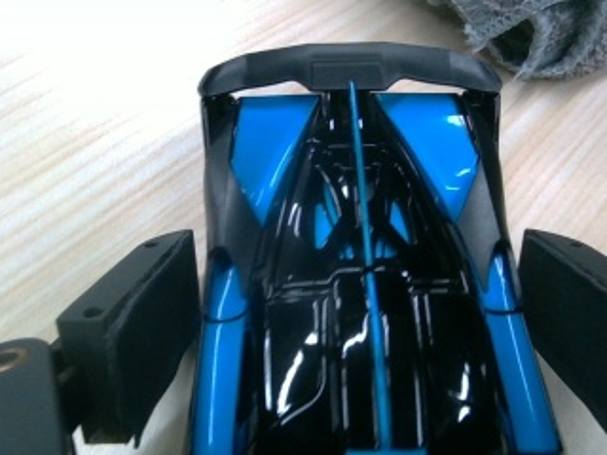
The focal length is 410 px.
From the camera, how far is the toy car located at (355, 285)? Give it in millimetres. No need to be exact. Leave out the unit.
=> 71
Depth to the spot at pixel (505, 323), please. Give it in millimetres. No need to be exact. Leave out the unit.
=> 67
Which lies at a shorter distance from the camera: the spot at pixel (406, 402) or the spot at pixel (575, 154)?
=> spot at pixel (406, 402)
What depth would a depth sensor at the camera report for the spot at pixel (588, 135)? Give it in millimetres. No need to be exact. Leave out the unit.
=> 129
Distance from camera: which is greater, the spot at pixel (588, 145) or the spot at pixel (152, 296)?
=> spot at pixel (588, 145)
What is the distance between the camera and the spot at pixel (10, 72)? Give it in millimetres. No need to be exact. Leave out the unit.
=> 144
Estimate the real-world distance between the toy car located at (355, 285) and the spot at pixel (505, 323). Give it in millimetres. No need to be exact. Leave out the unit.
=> 26
